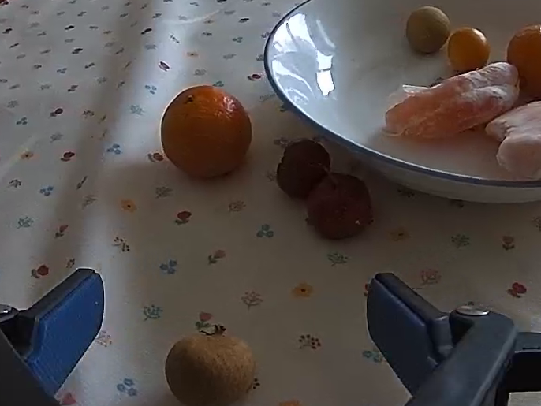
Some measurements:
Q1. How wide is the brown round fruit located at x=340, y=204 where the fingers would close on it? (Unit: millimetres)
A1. Around 26 millimetres, I'd say.

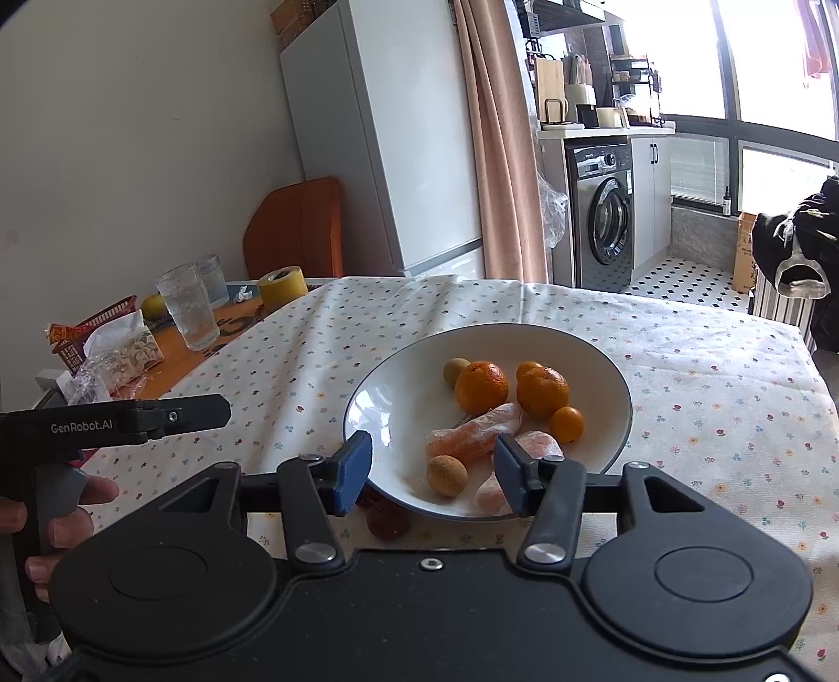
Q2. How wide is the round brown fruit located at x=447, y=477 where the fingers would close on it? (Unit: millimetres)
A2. Around 27 millimetres, I'd say.

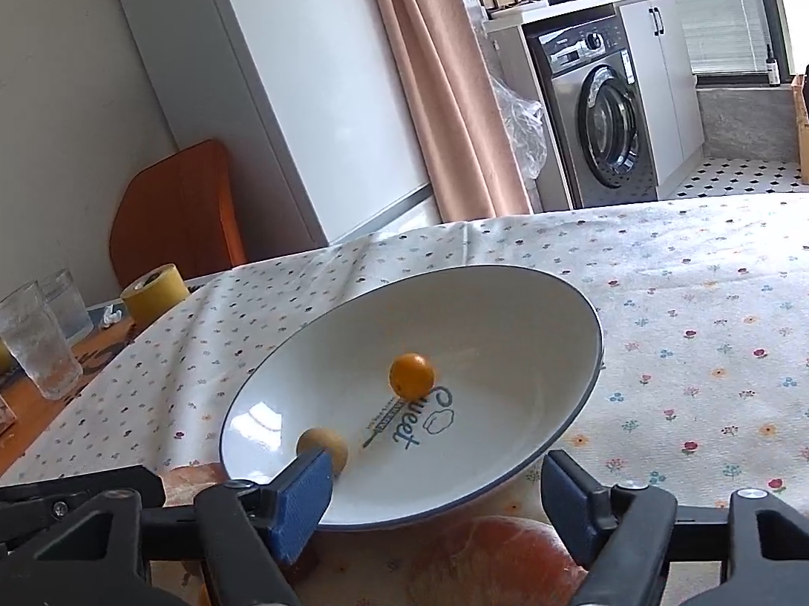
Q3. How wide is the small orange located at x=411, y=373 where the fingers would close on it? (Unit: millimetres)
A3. Around 26 millimetres, I'd say.

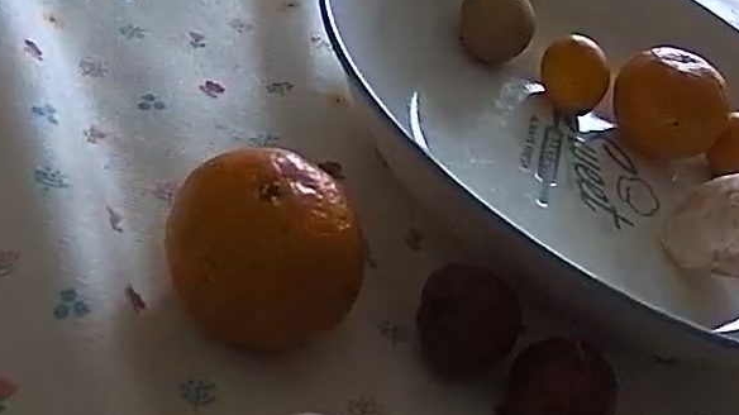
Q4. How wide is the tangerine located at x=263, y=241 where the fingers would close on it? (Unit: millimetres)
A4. Around 40 millimetres, I'd say.

